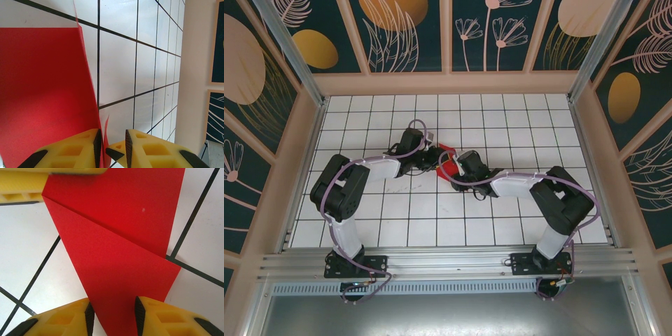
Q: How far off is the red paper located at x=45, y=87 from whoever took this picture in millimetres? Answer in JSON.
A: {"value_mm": 119}
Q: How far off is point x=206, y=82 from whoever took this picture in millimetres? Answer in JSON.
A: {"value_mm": 568}
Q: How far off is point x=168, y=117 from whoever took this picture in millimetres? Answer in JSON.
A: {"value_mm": 474}
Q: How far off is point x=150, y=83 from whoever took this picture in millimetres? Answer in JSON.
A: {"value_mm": 317}
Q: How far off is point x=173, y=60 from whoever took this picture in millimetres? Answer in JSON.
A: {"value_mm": 468}
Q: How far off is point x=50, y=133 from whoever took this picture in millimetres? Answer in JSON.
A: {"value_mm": 127}
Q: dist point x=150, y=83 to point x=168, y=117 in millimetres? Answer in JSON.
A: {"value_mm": 222}
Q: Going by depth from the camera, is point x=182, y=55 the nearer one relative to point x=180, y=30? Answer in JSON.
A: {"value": false}
